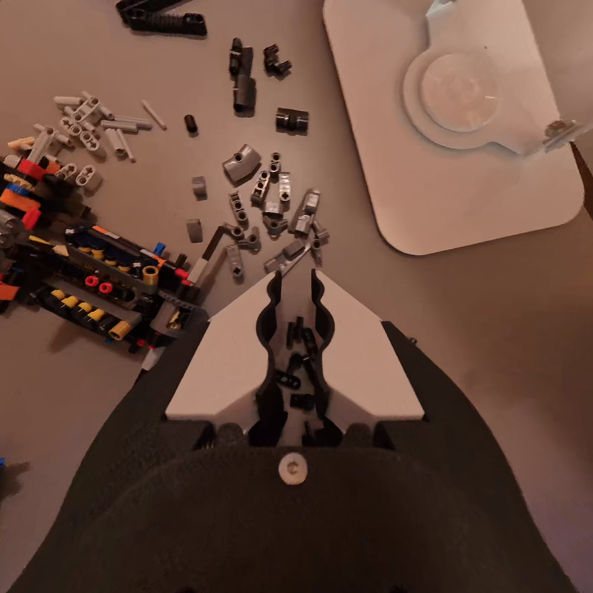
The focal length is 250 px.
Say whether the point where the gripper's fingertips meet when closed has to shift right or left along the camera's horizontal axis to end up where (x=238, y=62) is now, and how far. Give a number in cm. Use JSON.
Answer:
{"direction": "left", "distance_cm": 4.3}

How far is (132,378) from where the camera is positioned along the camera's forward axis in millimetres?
163

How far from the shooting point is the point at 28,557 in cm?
14.9

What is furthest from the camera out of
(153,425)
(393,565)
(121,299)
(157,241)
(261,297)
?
(157,241)

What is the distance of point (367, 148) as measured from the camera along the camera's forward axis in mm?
187

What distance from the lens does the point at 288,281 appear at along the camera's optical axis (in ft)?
0.581

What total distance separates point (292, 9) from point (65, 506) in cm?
30.9

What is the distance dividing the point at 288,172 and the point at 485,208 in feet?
0.494

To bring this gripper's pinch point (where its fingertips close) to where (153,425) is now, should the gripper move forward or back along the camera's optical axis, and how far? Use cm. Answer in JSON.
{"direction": "back", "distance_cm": 9.2}

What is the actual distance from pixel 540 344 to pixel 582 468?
9.0 cm

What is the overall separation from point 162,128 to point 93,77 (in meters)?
0.063

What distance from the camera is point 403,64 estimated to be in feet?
0.641

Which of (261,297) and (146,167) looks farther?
(146,167)

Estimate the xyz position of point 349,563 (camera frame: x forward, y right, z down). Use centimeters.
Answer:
(3.8, 0.8, 4.1)

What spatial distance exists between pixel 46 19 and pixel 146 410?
297mm

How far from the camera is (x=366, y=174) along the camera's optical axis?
18.5cm

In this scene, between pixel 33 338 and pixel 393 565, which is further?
pixel 33 338

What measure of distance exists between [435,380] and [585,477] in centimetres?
21.9

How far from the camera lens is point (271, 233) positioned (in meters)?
0.176

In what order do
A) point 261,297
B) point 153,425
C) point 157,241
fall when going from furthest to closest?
point 157,241 → point 261,297 → point 153,425

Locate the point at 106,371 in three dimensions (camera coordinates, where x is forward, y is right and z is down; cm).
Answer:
(16.2, -12.4, 4.9)

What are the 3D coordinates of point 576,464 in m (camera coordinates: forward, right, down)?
(0.176, 0.198, 0.119)

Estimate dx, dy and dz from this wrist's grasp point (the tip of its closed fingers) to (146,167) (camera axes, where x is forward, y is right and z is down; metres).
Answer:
(0.025, -0.108, -0.077)

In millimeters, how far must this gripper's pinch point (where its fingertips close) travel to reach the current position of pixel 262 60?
174

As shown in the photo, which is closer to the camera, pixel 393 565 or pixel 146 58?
pixel 393 565

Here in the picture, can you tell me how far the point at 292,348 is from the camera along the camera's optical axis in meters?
0.172

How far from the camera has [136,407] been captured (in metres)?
0.064
